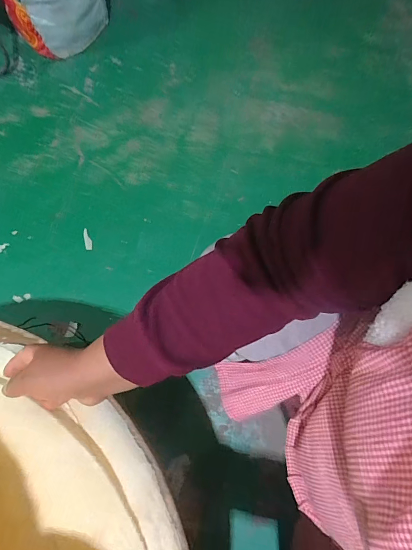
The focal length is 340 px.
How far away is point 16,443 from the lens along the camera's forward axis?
40.6 centimetres

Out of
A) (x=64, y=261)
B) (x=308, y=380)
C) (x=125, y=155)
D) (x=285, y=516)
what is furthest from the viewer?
(x=125, y=155)

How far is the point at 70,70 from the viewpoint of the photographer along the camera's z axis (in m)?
1.07

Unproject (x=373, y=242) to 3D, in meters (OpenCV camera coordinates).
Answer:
(0.120, -0.024, 0.248)

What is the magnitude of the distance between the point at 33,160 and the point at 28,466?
0.86m

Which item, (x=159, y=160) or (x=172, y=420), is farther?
(x=159, y=160)

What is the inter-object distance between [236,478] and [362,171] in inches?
26.19

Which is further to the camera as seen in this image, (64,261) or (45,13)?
(45,13)

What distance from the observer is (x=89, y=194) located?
938 mm

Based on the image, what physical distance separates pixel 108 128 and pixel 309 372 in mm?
916

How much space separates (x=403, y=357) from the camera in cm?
22.5

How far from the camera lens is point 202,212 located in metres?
0.90

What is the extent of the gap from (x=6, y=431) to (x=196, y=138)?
2.787 ft

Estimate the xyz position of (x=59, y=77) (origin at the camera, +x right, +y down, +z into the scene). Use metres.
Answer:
(-0.479, -0.647, 1.072)

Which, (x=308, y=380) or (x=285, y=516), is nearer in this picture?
(x=308, y=380)

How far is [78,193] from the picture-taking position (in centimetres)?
94.0

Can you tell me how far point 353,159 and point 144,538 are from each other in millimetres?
905

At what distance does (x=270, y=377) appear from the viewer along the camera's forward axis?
430mm

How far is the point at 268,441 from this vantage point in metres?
0.72

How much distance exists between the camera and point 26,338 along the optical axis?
472mm

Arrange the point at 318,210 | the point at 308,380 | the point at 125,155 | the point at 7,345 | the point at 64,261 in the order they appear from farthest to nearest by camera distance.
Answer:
the point at 125,155 > the point at 64,261 > the point at 7,345 > the point at 308,380 > the point at 318,210

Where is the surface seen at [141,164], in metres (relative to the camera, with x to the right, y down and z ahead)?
(-0.186, -0.315, 0.952)

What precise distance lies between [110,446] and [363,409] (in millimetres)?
299
